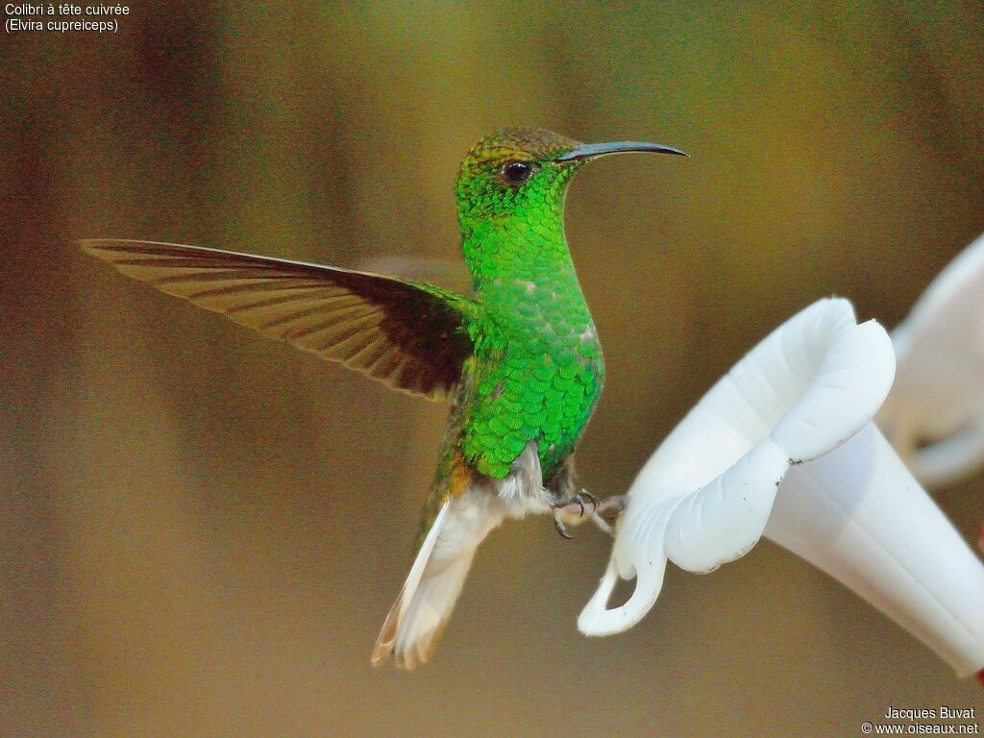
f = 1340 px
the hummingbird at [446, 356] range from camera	6.4 in
